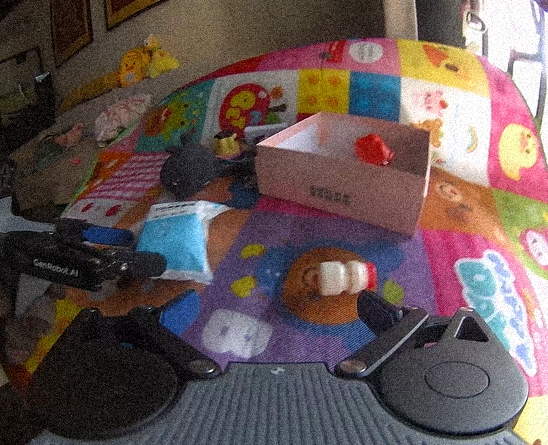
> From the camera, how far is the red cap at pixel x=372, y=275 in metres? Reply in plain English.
In camera coordinates, the red cap at pixel x=372, y=275 has a depth of 0.196 m.
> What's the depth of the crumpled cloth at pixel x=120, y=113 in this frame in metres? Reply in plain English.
In this image, the depth of the crumpled cloth at pixel x=120, y=113 is roughly 0.985 m.
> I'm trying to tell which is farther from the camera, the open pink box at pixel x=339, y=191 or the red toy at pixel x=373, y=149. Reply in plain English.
Comparing the open pink box at pixel x=339, y=191 with the red toy at pixel x=373, y=149, the object at greater depth is the red toy.
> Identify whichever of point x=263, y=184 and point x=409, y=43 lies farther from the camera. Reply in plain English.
From the camera's viewpoint, the farther of point x=263, y=184 and point x=409, y=43 is point x=409, y=43.
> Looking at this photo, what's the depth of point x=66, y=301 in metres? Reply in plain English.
The camera is separated from point x=66, y=301 by 0.198 m.
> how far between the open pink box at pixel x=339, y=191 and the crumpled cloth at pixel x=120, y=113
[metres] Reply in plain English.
The vector from the open pink box at pixel x=339, y=191 to the crumpled cloth at pixel x=120, y=113 has a length of 1.228 m.
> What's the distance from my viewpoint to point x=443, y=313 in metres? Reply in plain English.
The estimated depth of point x=443, y=313 from the camera is 0.168 m.
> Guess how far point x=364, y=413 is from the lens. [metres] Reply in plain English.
The z-distance from the camera to point x=364, y=413 is 0.041 m.
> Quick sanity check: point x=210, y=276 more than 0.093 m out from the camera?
Yes.
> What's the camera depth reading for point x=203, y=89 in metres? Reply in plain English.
From where the picture was taken, point x=203, y=89 is about 0.509 m away.
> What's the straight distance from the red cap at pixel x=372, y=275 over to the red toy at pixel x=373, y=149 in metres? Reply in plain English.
The Euclidean distance from the red cap at pixel x=372, y=275 to the red toy at pixel x=373, y=149 measures 0.209 m.
